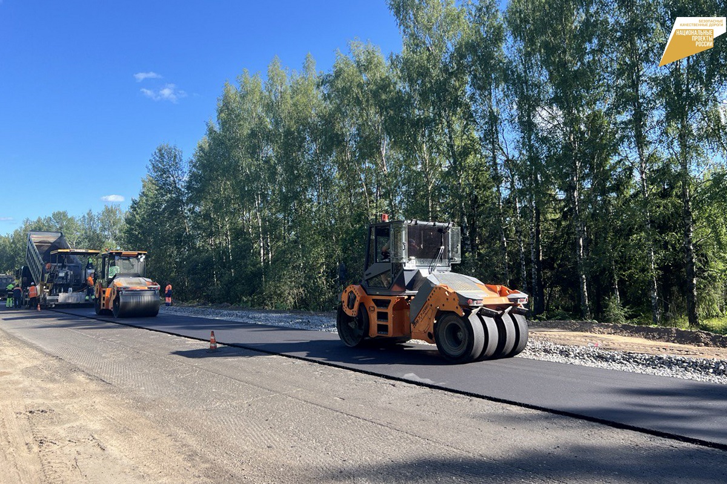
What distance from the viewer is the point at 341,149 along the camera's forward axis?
1037 inches

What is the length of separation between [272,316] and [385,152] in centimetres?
1123

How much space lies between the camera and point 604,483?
3582 mm

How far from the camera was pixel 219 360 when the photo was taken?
8.80 m

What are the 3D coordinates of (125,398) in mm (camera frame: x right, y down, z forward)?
(-2973, 1965, 6266)

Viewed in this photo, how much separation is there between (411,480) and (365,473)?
37cm

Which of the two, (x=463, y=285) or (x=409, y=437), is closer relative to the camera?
(x=409, y=437)

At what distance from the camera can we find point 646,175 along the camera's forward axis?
16.7 meters

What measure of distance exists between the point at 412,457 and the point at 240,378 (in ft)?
12.7

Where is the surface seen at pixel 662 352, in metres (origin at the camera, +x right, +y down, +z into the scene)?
(5.62, 2.08, 9.42)

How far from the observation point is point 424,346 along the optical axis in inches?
399

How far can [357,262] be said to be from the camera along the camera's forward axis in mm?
24062

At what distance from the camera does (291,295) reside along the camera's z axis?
2664cm

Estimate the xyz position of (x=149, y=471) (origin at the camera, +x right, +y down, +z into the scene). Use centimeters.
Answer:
(-170, 183, 399)

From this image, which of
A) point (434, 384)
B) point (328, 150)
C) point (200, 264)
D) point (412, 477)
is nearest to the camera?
point (412, 477)

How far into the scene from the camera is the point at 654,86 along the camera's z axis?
1603 cm

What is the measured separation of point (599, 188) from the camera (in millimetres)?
17969

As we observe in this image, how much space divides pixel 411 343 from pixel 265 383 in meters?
4.32

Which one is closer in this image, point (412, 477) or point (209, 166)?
point (412, 477)

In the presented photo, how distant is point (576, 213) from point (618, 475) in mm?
15768

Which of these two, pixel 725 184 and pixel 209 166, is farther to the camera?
pixel 209 166

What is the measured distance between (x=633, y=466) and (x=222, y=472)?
320 cm

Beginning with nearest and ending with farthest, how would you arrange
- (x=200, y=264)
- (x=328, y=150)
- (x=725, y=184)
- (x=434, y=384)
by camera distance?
1. (x=434, y=384)
2. (x=725, y=184)
3. (x=328, y=150)
4. (x=200, y=264)
